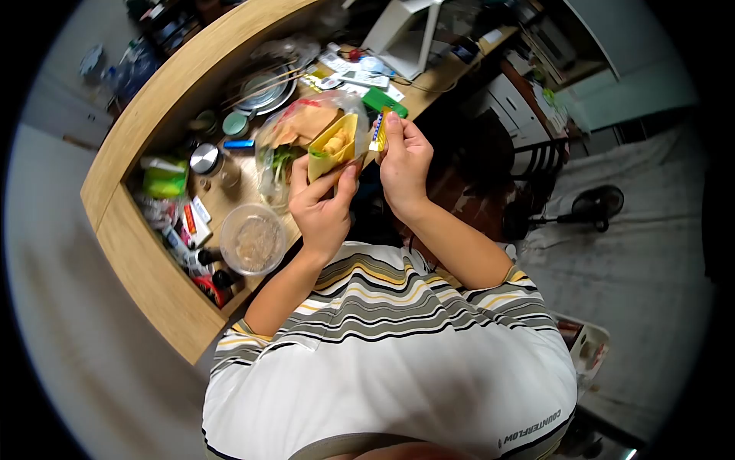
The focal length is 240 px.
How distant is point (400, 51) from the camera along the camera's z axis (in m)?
0.588

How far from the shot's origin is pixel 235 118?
0.516 m

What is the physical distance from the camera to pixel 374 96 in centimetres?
62.2

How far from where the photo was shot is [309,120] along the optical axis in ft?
1.798

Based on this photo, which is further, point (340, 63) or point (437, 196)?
point (437, 196)

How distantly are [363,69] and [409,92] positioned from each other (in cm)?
16.2

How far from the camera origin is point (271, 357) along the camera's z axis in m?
0.237

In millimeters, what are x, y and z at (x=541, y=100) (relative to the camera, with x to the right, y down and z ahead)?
(1207, -837, 1073)

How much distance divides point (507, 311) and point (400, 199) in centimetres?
20.6

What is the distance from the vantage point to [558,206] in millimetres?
1585

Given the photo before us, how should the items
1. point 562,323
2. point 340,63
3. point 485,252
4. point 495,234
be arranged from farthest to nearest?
1. point 495,234
2. point 562,323
3. point 340,63
4. point 485,252

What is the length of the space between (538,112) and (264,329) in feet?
5.829

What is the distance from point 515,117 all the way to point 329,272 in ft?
5.369

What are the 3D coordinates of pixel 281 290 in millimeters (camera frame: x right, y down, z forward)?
(-116, 94, 312)

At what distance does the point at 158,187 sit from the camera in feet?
1.383

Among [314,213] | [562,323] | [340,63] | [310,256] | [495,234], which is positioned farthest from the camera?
[495,234]

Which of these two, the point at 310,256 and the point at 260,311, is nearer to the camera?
the point at 310,256

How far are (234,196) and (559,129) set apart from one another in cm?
188.7

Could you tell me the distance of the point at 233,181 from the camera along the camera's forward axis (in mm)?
558

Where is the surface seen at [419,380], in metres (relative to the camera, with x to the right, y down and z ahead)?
(0.050, 0.136, 0.169)

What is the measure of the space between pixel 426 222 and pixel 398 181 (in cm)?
7.2

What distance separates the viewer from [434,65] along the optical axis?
2.113ft

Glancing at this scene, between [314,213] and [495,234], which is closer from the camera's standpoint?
[314,213]
